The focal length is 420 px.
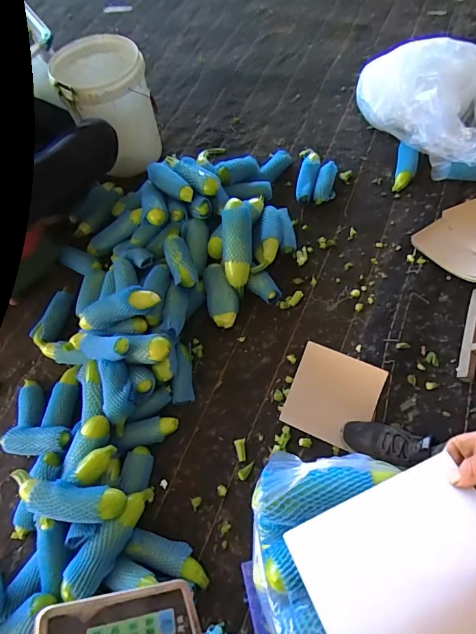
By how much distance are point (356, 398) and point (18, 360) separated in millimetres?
940

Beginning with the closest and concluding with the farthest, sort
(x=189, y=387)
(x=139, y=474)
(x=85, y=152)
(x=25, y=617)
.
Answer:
(x=25, y=617) → (x=139, y=474) → (x=189, y=387) → (x=85, y=152)

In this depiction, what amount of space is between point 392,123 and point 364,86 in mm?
137

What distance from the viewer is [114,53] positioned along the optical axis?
4.155 feet

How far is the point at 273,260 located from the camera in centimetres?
120.3

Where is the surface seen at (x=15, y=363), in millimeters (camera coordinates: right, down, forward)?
(-636, 134, 1194)

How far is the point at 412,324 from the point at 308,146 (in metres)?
0.698

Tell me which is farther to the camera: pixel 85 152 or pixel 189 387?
pixel 85 152

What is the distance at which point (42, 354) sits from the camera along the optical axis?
1.174 metres

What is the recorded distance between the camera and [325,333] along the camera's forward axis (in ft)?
3.700

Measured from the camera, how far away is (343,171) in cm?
134.6

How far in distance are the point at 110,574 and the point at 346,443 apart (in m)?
0.556

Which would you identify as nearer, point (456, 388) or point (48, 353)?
point (456, 388)

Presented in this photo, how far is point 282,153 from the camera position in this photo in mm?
1382

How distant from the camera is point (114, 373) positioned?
1005mm

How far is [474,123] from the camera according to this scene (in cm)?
120.8

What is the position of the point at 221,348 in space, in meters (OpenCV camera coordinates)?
(-0.046, 0.085, 1.148)

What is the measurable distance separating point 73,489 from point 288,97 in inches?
55.80

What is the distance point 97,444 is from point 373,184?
1088 mm

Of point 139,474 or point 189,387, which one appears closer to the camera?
point 139,474

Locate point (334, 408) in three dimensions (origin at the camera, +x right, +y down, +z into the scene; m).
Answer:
(0.230, 0.218, 1.000)

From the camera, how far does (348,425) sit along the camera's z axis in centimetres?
95.7

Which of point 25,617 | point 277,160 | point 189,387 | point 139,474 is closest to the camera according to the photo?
point 25,617
